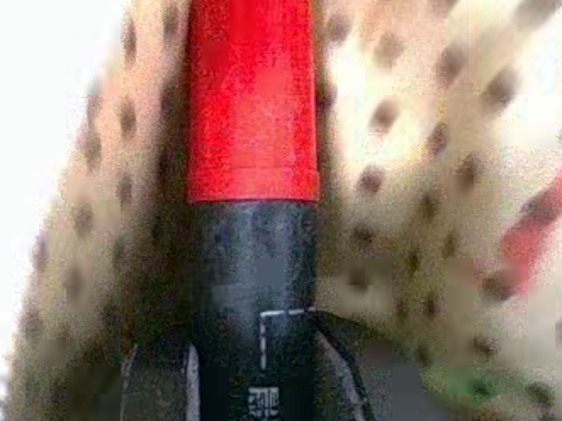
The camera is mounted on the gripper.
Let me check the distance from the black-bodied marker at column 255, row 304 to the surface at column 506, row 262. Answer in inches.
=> Around 1.3 inches.
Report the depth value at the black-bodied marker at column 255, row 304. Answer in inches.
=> Around 3.4 inches.
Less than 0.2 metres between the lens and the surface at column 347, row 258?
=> Yep.
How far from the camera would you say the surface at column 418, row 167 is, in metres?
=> Around 0.099 metres.
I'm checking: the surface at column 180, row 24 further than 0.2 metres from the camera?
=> Nope.
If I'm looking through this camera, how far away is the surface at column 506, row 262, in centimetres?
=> Around 8.6 centimetres.
